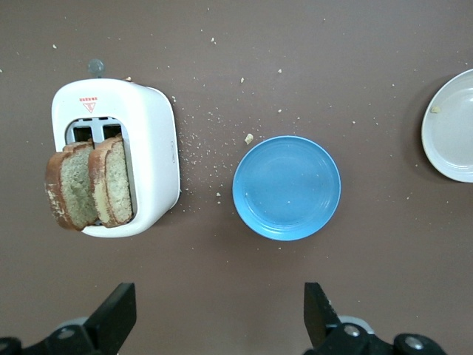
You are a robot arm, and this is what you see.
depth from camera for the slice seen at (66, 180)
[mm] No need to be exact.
339mm.
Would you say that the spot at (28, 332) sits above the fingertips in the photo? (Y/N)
N.
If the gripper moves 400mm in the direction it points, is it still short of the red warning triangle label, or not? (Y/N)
N.
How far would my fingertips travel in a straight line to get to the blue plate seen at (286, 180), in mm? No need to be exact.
392mm.
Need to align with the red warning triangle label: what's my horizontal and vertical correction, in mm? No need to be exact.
Left by 185mm, up by 142mm.
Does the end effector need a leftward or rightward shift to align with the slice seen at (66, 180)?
Left.
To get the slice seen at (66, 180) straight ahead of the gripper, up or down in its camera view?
Up.
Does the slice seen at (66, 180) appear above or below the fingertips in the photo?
Above.
